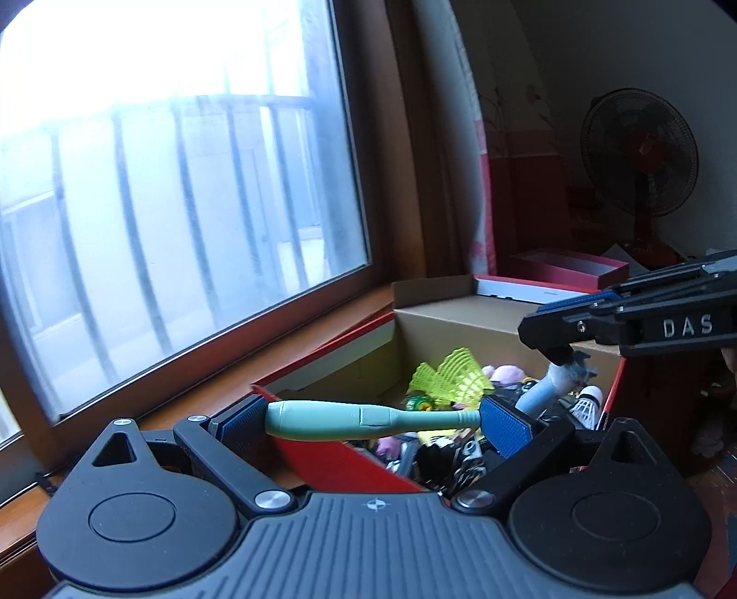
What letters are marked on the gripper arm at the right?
The letters DAS are printed on it.
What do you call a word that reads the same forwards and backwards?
A palindrome
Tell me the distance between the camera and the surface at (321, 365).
Approx. 42.9 cm
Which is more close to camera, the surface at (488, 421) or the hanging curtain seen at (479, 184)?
The surface at (488, 421)
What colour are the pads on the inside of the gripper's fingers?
Blue
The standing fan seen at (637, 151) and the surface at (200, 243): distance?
Approx. 126.5 cm
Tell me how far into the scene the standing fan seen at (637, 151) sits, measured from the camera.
Approx. 78.7 cm
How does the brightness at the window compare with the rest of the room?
The window is very bright and washed out, while the rest of the room is quite dark.
